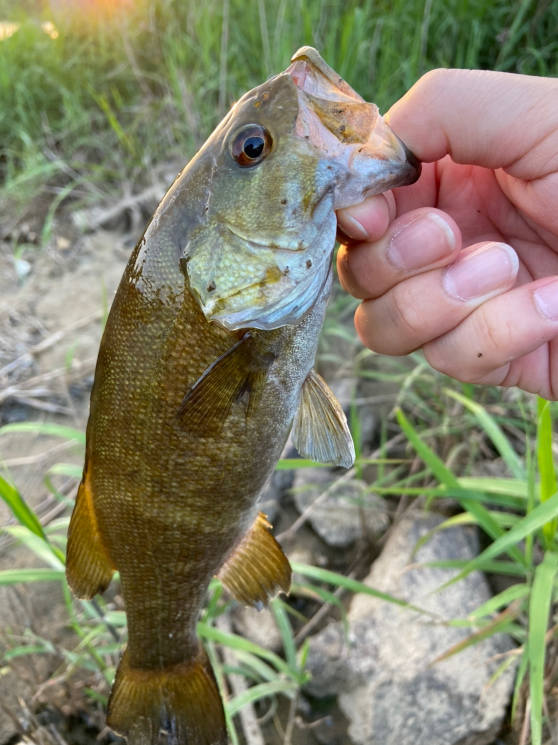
Measure the straight-line distance from the gray rock at <339, 507> to the grass blade at <454, 484>. I need it in mm.
Answer: 169 mm
Measure the straight-line distance from the surface at <461, 2> to the surface at <352, 527>. I need it in mm.
Answer: 659 mm
Measure the straight-line distance from the surface at <304, 542> to the surface at <290, 428>. I need it in mm.
Answer: 263 mm
Give the depth of the grass blade at <454, 484> relative to the camera. I need it in mm.
Answer: 490 mm
which one closer to camera, the surface at <461, 2> or the gray rock at <339, 507>?
Answer: the gray rock at <339, 507>
The surface at <290, 428> and the surface at <352, 527>: which is further from the camera?
Answer: the surface at <352, 527>
Depth of the surface at <304, 542> from the viewer? I need it in mm.
Answer: 633 mm
